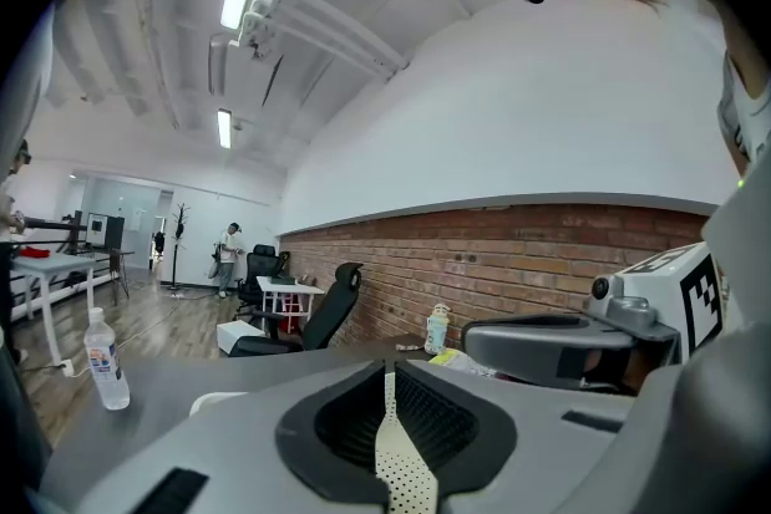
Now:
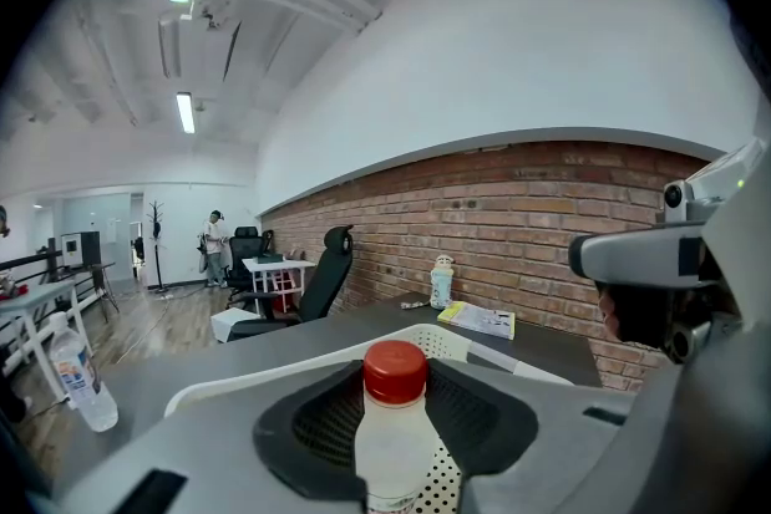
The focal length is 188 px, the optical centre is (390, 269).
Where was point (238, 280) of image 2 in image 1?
[249, 295]
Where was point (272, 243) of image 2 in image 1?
[287, 264]
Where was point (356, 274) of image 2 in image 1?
[361, 308]
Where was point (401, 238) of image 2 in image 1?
[406, 281]
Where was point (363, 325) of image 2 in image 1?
[357, 361]
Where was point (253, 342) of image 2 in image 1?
[255, 362]
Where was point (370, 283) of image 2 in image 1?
[373, 319]
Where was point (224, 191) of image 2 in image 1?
[249, 206]
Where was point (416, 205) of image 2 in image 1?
[422, 253]
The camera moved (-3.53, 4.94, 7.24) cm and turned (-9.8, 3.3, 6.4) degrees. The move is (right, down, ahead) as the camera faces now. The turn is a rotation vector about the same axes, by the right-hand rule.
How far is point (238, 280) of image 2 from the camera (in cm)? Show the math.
In image 1: (249, 295)
Lens distortion: too large to triangulate
Depth ≈ 208.4 cm
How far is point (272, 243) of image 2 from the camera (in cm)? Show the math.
In image 1: (287, 264)
Lens distortion: too large to triangulate
Depth ≈ 299.9 cm
